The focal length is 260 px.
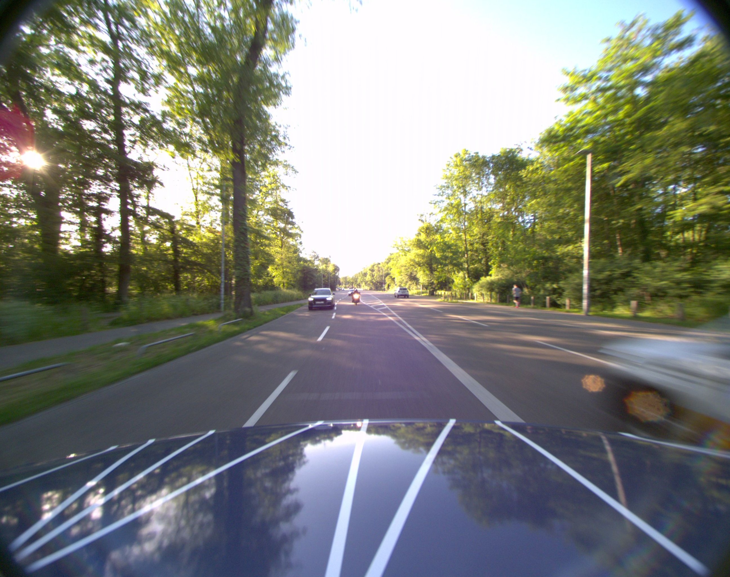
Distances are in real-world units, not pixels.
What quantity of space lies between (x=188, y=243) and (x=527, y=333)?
76.4 feet

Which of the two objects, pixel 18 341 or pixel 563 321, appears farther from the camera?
pixel 563 321

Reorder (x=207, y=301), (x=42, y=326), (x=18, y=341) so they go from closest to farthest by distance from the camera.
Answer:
(x=18, y=341) < (x=42, y=326) < (x=207, y=301)

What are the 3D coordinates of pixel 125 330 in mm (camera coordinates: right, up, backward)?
(-9435, -1535, -10024)

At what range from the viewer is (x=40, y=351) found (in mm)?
6876

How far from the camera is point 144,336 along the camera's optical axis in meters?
8.97

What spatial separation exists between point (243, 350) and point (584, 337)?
10.7 m

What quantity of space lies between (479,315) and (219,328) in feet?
42.7

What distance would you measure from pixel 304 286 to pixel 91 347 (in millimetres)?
38508

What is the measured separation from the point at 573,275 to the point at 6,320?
25812mm

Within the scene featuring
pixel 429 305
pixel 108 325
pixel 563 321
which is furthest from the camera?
pixel 429 305

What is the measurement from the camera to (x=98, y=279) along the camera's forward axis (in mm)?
14717

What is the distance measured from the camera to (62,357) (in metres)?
6.39

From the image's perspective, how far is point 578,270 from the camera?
1612 centimetres

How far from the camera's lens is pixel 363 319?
44.8ft

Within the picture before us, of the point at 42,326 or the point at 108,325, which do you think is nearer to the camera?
the point at 42,326

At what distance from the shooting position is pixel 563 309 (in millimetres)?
16786

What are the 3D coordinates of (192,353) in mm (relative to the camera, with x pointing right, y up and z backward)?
(-4662, -1662, -6874)

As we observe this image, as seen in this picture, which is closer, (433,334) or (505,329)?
(433,334)

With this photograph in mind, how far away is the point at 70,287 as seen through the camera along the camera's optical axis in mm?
15321

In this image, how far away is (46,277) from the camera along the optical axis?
40.6ft

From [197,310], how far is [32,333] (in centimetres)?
683

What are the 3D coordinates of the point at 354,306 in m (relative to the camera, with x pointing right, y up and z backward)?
(-1.07, -1.36, -23.36)
